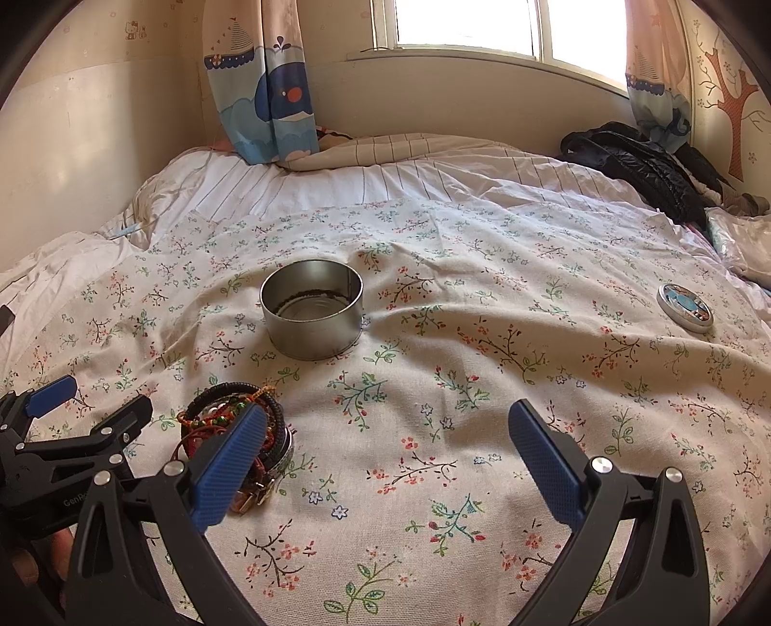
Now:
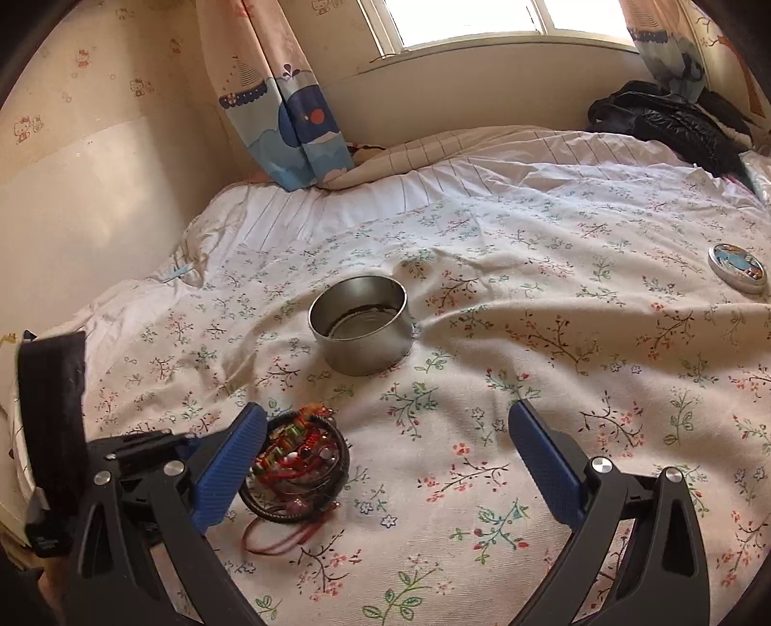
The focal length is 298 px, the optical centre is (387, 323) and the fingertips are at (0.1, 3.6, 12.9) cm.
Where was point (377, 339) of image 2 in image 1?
[329, 325]
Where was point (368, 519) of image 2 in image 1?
[318, 509]
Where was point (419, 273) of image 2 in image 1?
[374, 265]
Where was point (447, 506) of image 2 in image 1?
[400, 499]
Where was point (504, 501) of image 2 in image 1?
[456, 495]
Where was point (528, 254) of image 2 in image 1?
[485, 264]
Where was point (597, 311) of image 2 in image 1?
[549, 326]
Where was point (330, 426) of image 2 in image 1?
[277, 409]
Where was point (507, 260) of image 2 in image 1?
[464, 266]
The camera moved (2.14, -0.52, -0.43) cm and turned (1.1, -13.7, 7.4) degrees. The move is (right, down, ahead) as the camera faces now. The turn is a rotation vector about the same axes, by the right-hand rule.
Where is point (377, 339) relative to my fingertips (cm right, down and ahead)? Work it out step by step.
Match in image 1: (329, 325)
Lens distortion: small
Corrected for the turn = (329, 325) rotated by (-1.1, 13.7, -7.4) degrees = (402, 333)
Shift in x = 402 - 377 = 25 px
Pixels from centre = 402 - 387 = 15 px
Depth = (focal length · move right - pixels from centre · move ahead) / shift = (298 · 2.14 - 15 · (-0.43)) / 25 = (637.72 - (-6.45)) / 25 = 644.17 / 25 = 25.8 cm
Right of the camera = (x - centre x) · depth / focal length = (377 - 387) · 25.8 / 298 = -0.9 cm
Down from the camera = (y - centre y) · depth / focal length = (339 - 323) · 25.8 / 298 = 1.4 cm
Offset = (right, down, depth) - fingertips = (-0.9, 1.4, 25.8) - (0.1, 3.6, 12.9) = (-1.0, -2.2, 12.9) cm
Is that point where the fingertips would close? no
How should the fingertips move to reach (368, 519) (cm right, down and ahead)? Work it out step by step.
Match in image 1: (318, 509)
Lens distortion: too large to triangulate
Depth ≈ 15.8 cm
Right of the camera ≈ -1.2 cm
Down from the camera ≈ 12.4 cm
Offset = (right, down, depth) - fingertips = (-1.2, 12.4, 15.8) - (0.1, 3.6, 12.9) = (-1.3, 8.8, 2.9) cm
Is that point where the fingertips would close? no
